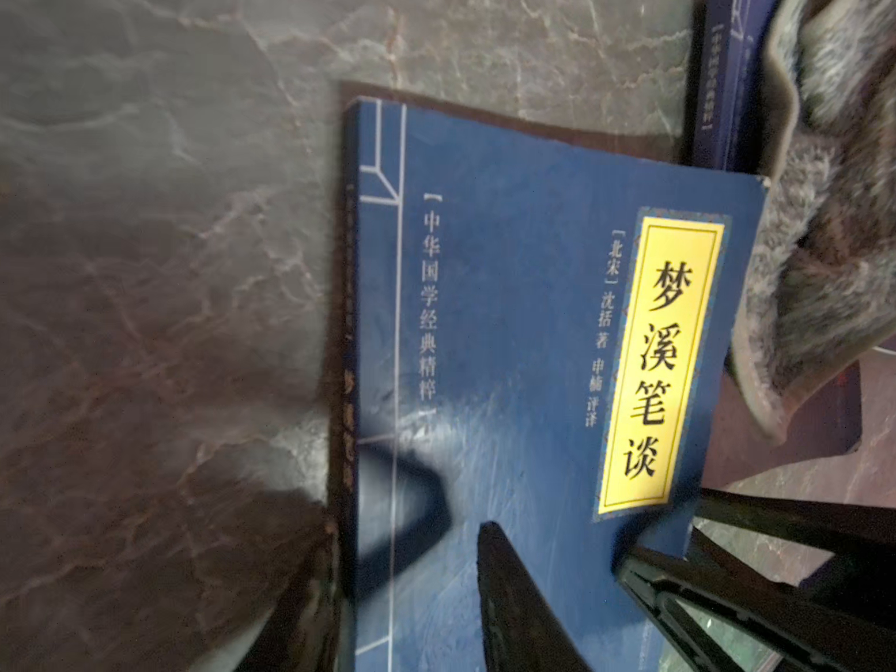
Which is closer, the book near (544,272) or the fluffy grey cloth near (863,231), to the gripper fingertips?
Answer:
Looks like the book.
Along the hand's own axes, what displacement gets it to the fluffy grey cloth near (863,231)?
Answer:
You'd move 16.7 cm right, 5.2 cm up and 8.0 cm forward.
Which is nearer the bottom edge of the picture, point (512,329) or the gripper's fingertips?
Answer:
The gripper's fingertips are nearer the bottom of the picture than point (512,329).
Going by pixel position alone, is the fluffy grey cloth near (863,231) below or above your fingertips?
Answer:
In the photo, the fluffy grey cloth near (863,231) is above the fingertips.
